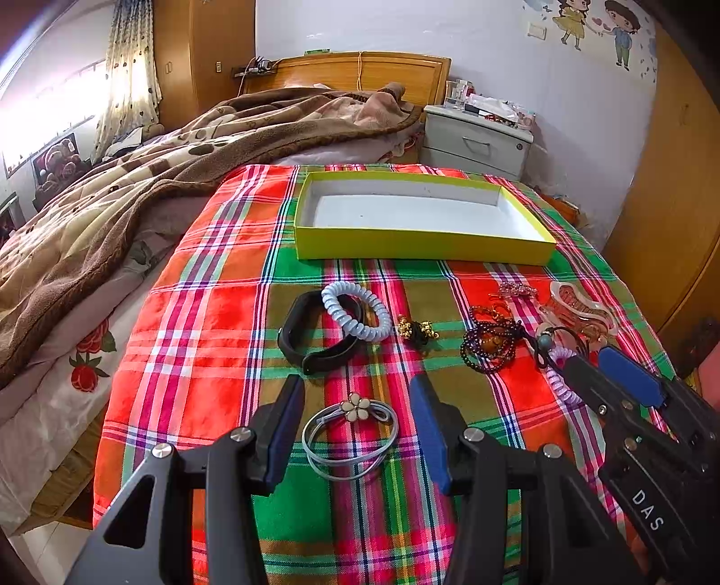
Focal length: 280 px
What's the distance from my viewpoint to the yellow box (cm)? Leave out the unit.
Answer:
30.2
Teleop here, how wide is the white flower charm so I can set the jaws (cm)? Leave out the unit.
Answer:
1.6
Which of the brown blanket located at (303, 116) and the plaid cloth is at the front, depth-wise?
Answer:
plaid cloth
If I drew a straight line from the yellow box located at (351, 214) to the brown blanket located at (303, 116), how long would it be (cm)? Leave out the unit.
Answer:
94.7
